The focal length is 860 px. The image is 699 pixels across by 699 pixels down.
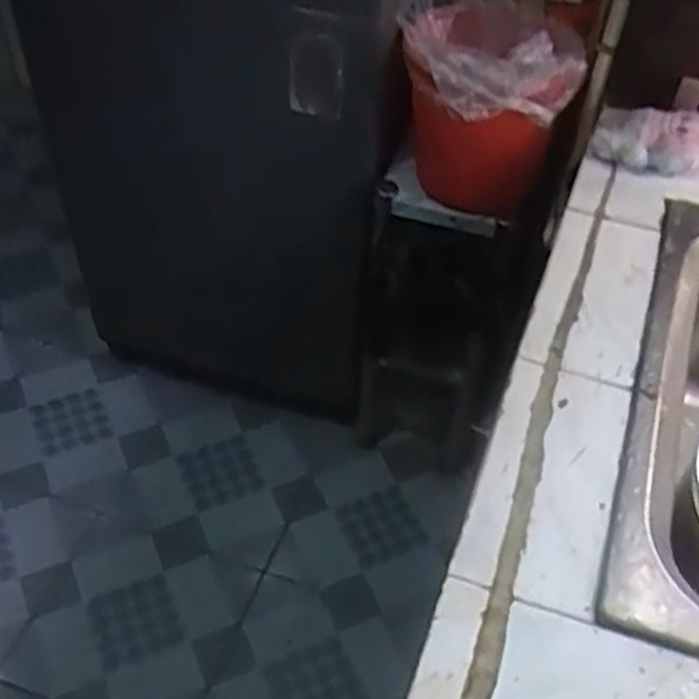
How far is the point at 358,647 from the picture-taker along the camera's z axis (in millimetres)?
1246

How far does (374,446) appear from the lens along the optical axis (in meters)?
1.46

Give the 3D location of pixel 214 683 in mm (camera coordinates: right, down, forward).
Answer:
(-192, 476, 1218)

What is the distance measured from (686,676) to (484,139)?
2.077 ft

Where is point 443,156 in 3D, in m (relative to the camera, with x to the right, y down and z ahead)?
(0.114, -0.234, 1.052)

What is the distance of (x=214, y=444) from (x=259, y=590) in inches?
11.15

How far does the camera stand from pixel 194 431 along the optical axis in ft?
4.89

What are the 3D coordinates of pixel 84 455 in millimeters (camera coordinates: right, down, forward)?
(-440, 176, 1434)

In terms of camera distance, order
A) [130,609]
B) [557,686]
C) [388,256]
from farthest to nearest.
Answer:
[130,609] → [388,256] → [557,686]

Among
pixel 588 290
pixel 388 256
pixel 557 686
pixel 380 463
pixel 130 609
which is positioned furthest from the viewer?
pixel 380 463

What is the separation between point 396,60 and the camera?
3.654ft

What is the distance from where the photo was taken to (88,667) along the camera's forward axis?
47.55 inches

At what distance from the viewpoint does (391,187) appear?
1137mm

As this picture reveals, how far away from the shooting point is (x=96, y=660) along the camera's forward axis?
3.994ft

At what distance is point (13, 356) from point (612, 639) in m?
1.25

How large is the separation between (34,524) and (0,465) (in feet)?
0.44

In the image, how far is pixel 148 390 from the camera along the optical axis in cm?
152.5

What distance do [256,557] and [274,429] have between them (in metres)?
0.26

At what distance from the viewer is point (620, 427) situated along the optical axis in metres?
0.67

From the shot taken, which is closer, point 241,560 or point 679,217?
point 679,217

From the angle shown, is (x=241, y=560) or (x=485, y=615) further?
(x=241, y=560)

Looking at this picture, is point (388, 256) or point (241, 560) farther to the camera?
point (241, 560)

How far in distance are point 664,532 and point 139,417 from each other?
1.05 meters
